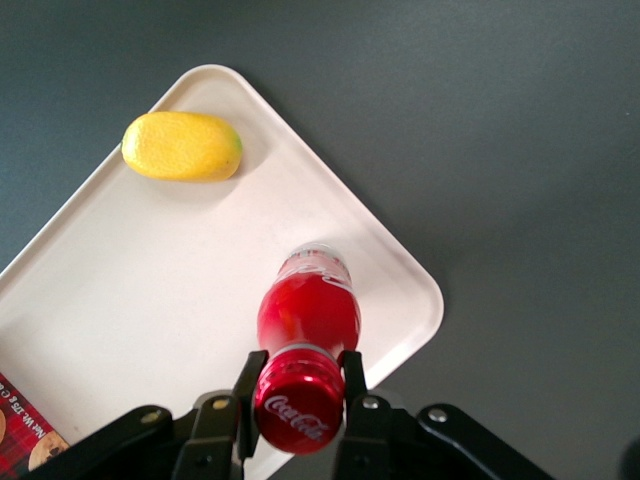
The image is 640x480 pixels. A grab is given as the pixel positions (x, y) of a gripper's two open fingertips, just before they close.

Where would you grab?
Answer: [[190, 104], [190, 198]]

